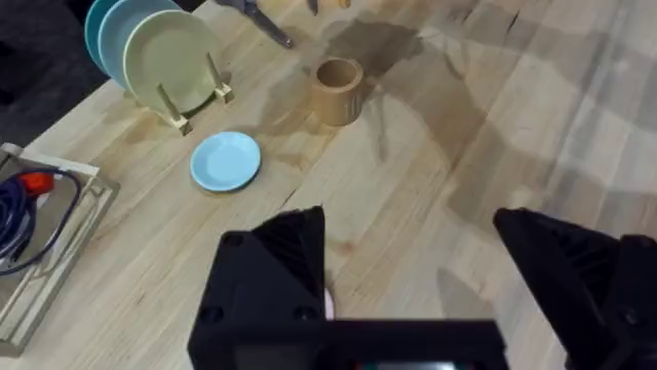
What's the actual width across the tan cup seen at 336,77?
around 56 millimetres

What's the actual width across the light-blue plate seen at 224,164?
around 78 millimetres

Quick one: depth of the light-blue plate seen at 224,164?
around 428 millimetres

